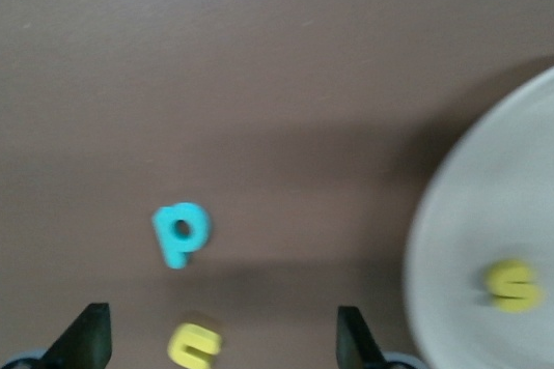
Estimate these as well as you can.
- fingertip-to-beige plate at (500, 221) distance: 5 inches
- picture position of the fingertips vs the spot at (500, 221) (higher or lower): lower
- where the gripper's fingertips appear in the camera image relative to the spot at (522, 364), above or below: above
